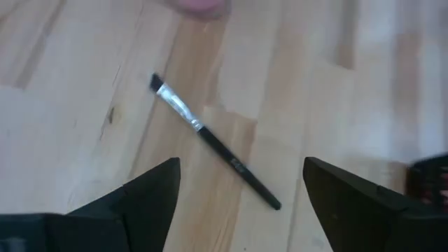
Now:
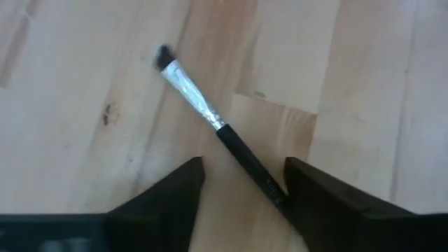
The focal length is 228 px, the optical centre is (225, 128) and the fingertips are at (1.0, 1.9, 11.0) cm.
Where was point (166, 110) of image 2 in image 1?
[156, 114]
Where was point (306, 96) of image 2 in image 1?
[251, 108]
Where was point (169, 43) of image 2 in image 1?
[158, 71]
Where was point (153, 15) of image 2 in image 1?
[146, 50]
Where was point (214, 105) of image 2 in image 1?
[193, 113]
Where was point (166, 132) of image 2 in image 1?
[157, 129]
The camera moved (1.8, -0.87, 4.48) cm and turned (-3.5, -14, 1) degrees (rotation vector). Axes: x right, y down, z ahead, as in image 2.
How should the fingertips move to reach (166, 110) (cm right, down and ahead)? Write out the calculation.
In image 1: (156, 114)
Lens distortion: small
With the camera's turn undone = (156, 114) rotated by (3.5, 14, -1) degrees = (213, 101)
Disparity in x = 213 - 166 = 47 px
Pixels from centre = 213 - 225 = -12 px
Depth = (focal length · move right - pixels from centre · move ahead) / disparity = (228 · 1.8 - (-12) · 4.48) / 47 = (410.4 - (-53.76)) / 47 = 464.16 / 47 = 9.9 cm
Right of the camera = (x - centre x) · depth / focal length = (166 - 225) · 9.9 / 228 = -2.6 cm
Down from the camera = (y - centre y) · depth / focal length = (110 - 128) · 9.9 / 228 = -0.8 cm
Offset = (right, down, depth) - fingertips = (-2.6, -0.8, 9.9) - (1.0, 1.9, 11.0) = (-3.6, -2.7, -1.1) cm
Is that point where the fingertips would close? no
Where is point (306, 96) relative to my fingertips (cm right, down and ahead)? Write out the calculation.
In image 1: (251, 108)
Lens distortion: small
With the camera's turn undone = (251, 108) rotated by (3.5, 14, -1) degrees = (310, 91)
Disparity in y = 91 - 96 = -5 px, too small to triangulate
Estimated depth ≈ 10.1 cm
Right of the camera = (x - centre x) · depth / focal length = (306 - 225) · 10.1 / 228 = 3.6 cm
Down from the camera = (y - centre y) · depth / focal length = (96 - 128) · 10.1 / 228 = -1.4 cm
Offset = (right, down, depth) - fingertips = (3.6, -1.4, 10.1) - (1.0, 1.9, 11.0) = (2.6, -3.3, -0.9) cm
Is that point where the fingertips would close? no
